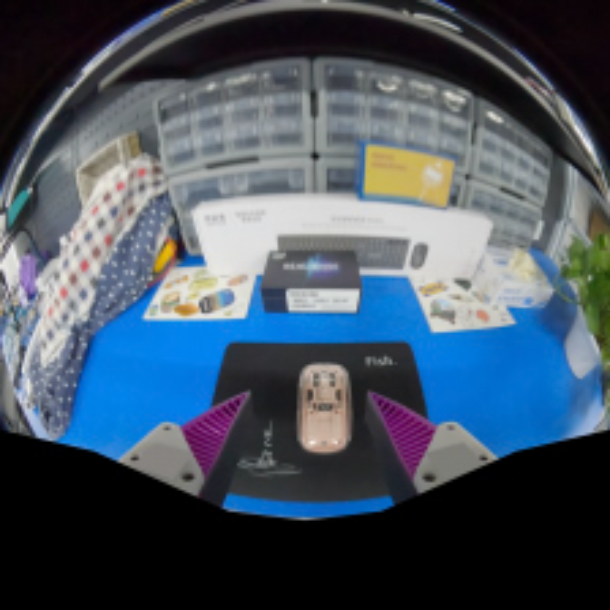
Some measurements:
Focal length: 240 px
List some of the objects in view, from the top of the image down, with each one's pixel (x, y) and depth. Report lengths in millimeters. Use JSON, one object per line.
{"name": "yellow and blue box", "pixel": [388, 172], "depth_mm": 291}
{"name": "clear plastic drawer cabinet", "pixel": [292, 175], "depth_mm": 365}
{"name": "clear plastic drawer cabinet", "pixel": [333, 175], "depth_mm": 360}
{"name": "white keyboard box", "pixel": [238, 235], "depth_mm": 380}
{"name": "small black box", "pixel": [292, 281], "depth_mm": 344}
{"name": "sticker sheet", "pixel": [186, 292], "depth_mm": 414}
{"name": "sticker sheet", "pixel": [447, 306], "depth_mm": 366}
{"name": "rose gold computer mouse", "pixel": [325, 390], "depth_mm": 258}
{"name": "black mouse pad", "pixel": [270, 467], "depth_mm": 210}

